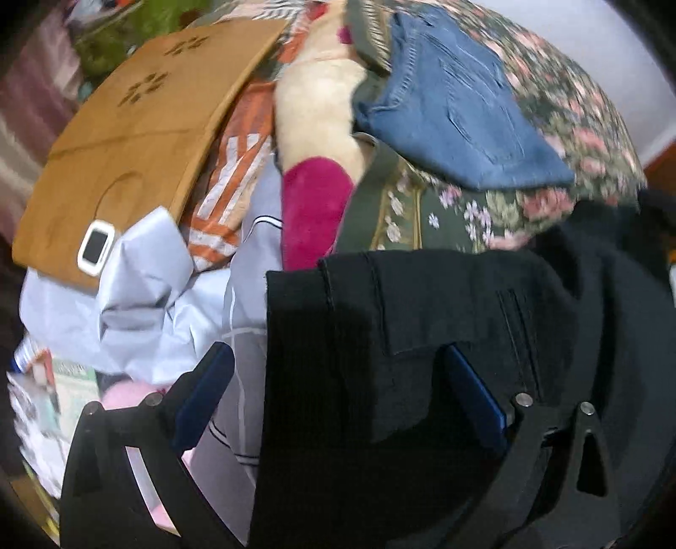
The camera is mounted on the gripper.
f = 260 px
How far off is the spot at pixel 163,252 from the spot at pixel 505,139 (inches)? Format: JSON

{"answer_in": 14.3}

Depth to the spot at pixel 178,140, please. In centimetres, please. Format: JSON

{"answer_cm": 19.1}

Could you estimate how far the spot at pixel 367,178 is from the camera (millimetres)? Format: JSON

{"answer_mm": 143}

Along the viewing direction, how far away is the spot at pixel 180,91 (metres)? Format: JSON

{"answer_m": 0.212}

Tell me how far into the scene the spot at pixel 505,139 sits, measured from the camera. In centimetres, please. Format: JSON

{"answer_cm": 23.3}

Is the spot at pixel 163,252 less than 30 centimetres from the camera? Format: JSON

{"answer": true}

